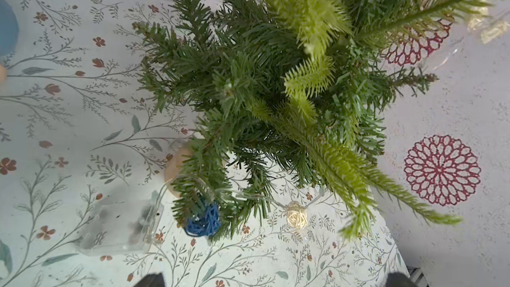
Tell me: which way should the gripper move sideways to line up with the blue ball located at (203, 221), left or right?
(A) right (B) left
(B) left
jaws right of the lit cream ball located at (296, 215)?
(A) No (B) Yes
(A) No
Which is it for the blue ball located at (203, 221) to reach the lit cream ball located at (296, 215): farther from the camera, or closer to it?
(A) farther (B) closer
(A) farther
